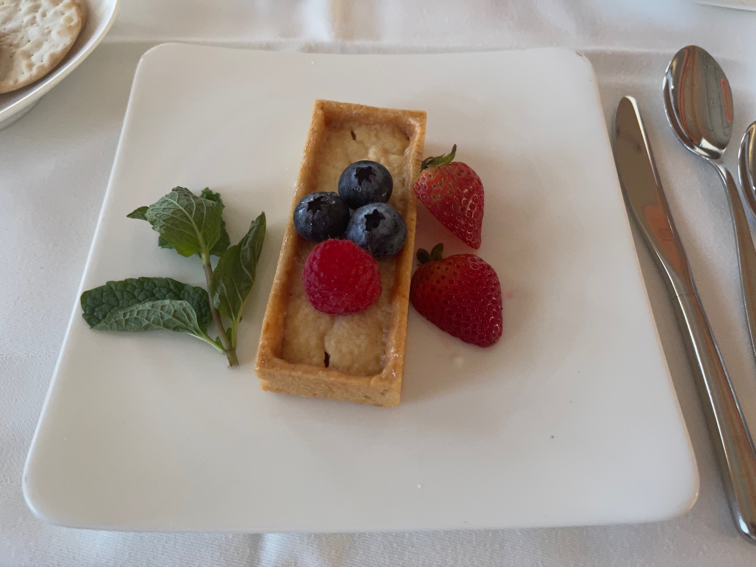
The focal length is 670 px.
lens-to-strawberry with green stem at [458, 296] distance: 22.6 centimeters
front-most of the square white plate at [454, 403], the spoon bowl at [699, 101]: the square white plate
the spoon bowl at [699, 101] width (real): 3.1 centimeters
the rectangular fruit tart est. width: 4.3 centimeters
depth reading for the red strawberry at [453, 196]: 23.5 centimeters
